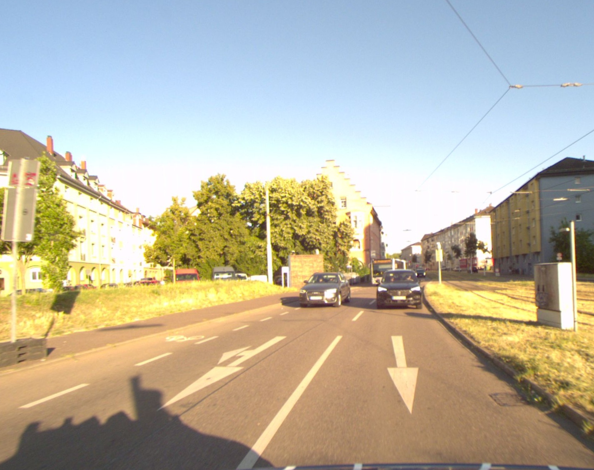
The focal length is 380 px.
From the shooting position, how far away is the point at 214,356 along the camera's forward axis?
26.1 ft

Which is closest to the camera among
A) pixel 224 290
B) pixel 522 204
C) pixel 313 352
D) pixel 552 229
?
pixel 313 352

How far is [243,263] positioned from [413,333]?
42.7m

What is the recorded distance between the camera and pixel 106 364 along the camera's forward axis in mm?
7687

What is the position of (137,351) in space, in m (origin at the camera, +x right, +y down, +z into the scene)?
(-3.39, 2.59, 8.81)

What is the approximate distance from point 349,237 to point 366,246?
8712 millimetres

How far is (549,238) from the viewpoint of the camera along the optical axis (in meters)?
51.6

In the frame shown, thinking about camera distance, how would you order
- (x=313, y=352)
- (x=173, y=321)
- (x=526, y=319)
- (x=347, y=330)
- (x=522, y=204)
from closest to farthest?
1. (x=313, y=352)
2. (x=347, y=330)
3. (x=526, y=319)
4. (x=173, y=321)
5. (x=522, y=204)

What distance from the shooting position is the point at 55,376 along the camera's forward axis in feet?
22.7

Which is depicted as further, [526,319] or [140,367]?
[526,319]

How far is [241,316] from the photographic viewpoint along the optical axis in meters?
14.3

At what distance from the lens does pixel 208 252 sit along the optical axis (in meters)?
50.9

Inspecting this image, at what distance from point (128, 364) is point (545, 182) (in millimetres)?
61559

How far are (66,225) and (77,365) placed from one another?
37.6 feet

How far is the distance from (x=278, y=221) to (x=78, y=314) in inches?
1574

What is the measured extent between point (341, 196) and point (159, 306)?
5092cm

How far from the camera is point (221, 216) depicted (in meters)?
55.2

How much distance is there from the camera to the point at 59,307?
1240 cm

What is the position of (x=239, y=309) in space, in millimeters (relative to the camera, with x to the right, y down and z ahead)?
(-2366, 3291, 17013)

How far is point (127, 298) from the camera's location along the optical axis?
50.2ft

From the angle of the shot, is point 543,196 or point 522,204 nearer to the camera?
point 543,196

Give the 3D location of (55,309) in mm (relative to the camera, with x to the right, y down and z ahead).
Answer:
(-6867, 2251, 12254)

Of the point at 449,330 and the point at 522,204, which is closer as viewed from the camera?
the point at 449,330
